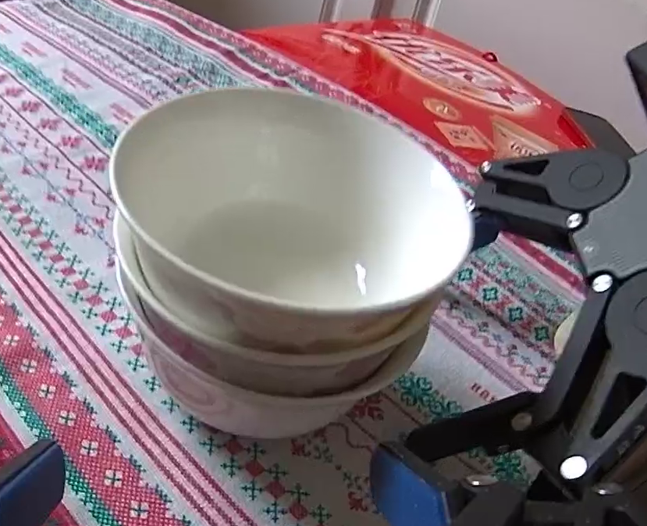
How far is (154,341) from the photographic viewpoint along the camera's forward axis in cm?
16.6

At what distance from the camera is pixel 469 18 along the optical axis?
31.91 inches

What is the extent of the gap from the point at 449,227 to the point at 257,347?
0.078 meters

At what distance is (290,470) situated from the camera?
0.203 metres

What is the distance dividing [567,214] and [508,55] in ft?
2.131

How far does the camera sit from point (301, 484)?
7.85 inches

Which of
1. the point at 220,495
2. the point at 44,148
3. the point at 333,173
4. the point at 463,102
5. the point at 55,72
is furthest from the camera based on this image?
the point at 463,102

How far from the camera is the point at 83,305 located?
233mm

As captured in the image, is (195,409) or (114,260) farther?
(114,260)

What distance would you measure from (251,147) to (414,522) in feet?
0.481

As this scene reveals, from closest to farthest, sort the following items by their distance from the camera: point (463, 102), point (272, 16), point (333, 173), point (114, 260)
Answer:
point (333, 173), point (114, 260), point (463, 102), point (272, 16)

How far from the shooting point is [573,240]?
231 millimetres

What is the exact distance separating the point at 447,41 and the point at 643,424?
0.649 meters

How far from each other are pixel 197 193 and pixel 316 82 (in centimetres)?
29.3

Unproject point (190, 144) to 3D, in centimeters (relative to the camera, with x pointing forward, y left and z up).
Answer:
(20.2, 4.7, 4.3)

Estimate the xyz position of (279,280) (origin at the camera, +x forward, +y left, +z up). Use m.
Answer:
(0.212, 0.016, -0.007)

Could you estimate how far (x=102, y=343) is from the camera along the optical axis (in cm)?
22.0

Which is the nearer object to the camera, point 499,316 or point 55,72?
point 499,316

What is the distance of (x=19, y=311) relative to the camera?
0.220 metres

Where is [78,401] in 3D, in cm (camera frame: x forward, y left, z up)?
(19.8, 9.0, -5.1)

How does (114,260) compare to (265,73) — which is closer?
(114,260)

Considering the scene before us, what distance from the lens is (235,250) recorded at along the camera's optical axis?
0.212 meters

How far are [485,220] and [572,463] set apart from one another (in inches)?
5.23
